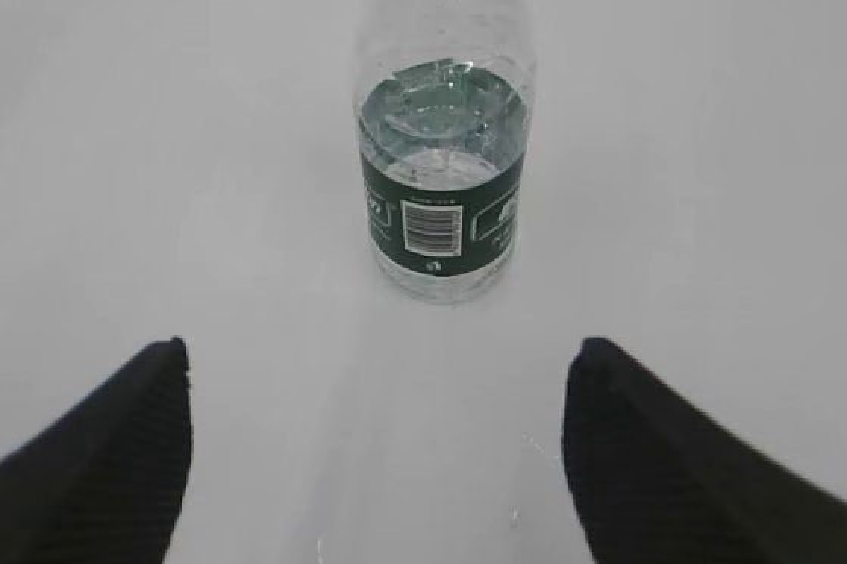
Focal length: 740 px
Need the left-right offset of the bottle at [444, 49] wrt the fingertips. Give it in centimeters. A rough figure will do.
2 right

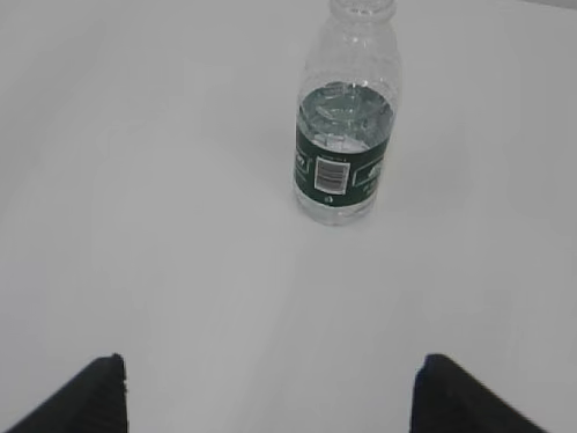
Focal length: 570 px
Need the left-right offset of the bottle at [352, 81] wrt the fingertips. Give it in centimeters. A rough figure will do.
5 right

